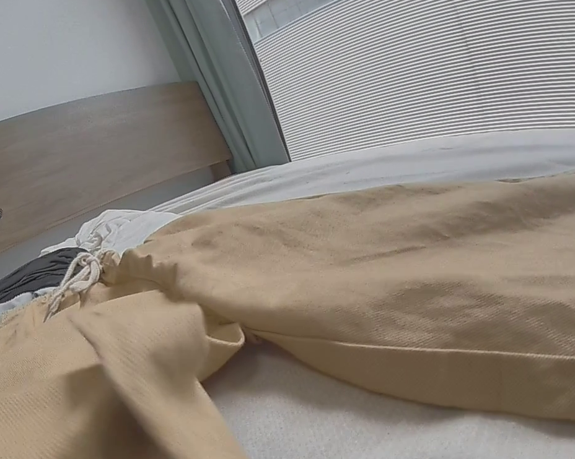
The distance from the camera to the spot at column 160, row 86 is one hundred twenty-four centimetres.
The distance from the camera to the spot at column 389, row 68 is one hundred nine centimetres.
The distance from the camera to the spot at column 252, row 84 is one hundred twenty-eight centimetres.
